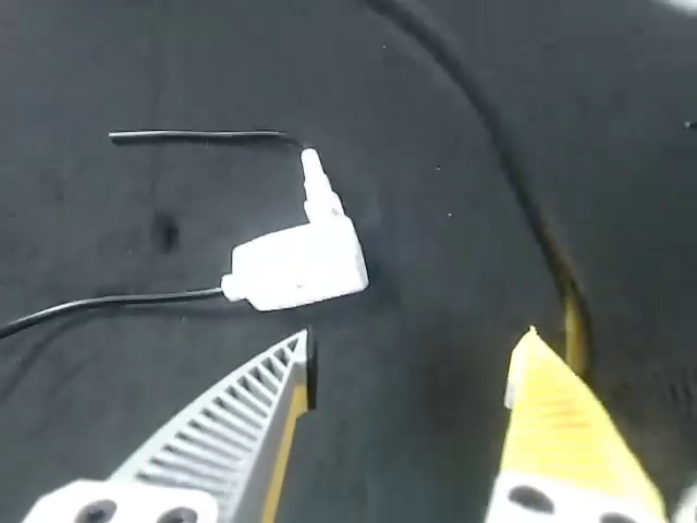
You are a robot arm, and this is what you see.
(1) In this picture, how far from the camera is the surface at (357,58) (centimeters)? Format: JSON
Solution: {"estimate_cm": 26.4}
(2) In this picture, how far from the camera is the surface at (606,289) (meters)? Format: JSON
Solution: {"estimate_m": 0.188}
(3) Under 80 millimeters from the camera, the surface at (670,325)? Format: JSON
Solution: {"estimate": false}
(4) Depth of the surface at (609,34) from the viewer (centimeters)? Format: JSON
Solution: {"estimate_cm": 24.1}
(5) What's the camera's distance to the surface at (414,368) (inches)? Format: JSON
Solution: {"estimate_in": 7.4}
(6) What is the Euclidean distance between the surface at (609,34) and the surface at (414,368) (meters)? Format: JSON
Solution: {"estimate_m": 0.190}
